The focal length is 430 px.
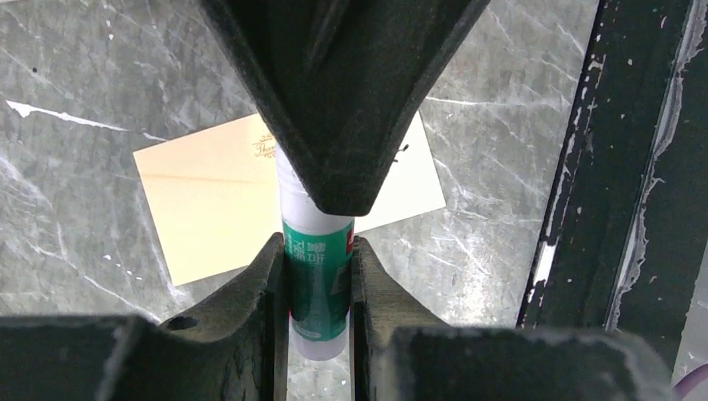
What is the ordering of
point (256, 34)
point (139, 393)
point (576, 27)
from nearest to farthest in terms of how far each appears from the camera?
1. point (139, 393)
2. point (256, 34)
3. point (576, 27)

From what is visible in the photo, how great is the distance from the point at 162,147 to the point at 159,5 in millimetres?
111

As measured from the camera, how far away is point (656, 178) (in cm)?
32.5

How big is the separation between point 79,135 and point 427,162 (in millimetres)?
274

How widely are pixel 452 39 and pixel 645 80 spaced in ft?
1.07

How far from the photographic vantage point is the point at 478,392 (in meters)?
0.03

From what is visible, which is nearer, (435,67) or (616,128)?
(435,67)

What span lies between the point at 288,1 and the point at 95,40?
33.8 cm

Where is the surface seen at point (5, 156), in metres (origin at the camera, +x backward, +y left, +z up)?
(-0.333, 0.278, 0.035)

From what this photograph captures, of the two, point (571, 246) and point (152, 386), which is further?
point (571, 246)

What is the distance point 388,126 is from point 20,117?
0.37m

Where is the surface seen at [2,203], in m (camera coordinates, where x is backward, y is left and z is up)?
(-0.335, 0.281, -0.002)

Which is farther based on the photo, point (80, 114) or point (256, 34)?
point (80, 114)

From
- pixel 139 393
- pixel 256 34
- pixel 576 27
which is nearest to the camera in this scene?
pixel 139 393

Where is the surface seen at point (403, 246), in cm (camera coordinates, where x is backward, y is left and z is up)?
(-33.4, -3.8, -3.5)

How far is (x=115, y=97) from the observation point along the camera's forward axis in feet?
1.09

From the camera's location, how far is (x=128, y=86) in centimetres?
33.1

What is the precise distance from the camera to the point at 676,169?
326mm

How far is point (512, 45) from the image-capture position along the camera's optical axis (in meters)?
0.33

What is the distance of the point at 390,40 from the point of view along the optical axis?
77 mm

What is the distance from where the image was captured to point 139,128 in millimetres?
332

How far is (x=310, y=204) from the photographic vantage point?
4.06 inches

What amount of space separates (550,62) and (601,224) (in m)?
0.13
